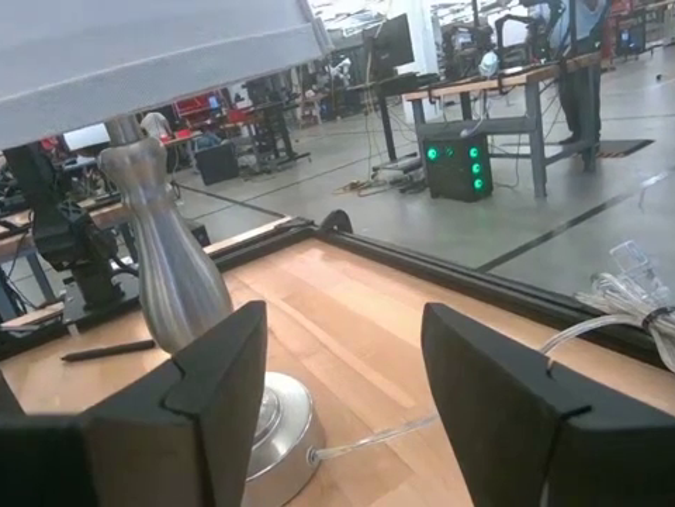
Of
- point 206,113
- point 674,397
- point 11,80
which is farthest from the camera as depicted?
point 206,113

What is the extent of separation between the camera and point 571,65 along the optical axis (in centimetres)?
316.1

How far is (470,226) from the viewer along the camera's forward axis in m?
2.959

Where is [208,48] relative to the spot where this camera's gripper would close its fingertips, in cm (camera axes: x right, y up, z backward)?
(-5.0, 9.2, -5.1)

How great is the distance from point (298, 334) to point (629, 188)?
10.297 feet

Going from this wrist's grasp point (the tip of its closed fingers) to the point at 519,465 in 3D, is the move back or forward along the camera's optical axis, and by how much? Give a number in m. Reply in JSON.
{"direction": "back", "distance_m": 0.039}

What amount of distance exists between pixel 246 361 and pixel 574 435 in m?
0.052

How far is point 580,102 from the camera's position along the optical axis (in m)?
3.426

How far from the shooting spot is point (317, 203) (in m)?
3.920

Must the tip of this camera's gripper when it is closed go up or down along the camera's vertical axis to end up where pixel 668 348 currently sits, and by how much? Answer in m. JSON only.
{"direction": "down", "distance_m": 0.041}

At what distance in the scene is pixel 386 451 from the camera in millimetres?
324

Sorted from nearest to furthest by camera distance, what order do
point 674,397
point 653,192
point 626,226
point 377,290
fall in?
point 674,397
point 377,290
point 626,226
point 653,192

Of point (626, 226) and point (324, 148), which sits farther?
point (324, 148)

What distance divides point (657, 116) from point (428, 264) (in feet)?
15.097

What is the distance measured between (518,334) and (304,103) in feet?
16.096

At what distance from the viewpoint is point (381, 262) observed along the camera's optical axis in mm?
648

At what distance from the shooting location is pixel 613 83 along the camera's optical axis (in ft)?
16.152

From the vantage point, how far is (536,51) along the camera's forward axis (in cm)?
322.2

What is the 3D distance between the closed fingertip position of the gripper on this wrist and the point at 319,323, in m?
0.421

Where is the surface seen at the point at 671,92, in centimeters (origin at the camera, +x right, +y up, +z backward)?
(309.8, 149.8, -442.7)

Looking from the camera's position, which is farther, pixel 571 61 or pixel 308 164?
pixel 308 164

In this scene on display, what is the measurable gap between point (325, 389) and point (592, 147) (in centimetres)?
381.6

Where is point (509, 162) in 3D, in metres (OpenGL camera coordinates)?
(1.387, 0.735, -3.789)

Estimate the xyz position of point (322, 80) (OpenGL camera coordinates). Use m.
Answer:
(-0.164, 1.842, -4.882)

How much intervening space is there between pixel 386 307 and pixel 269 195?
13.419 feet

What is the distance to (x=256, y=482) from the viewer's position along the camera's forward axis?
28.7 cm
